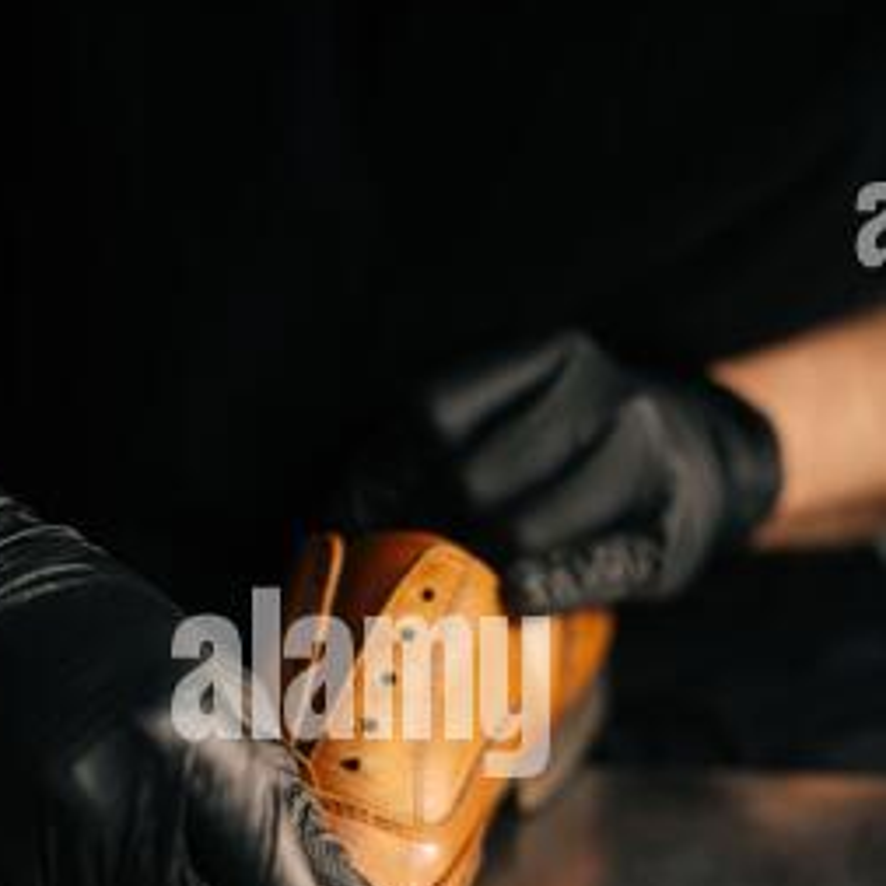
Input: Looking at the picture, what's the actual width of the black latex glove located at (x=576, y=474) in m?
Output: Around 0.091 metres, I'd say.
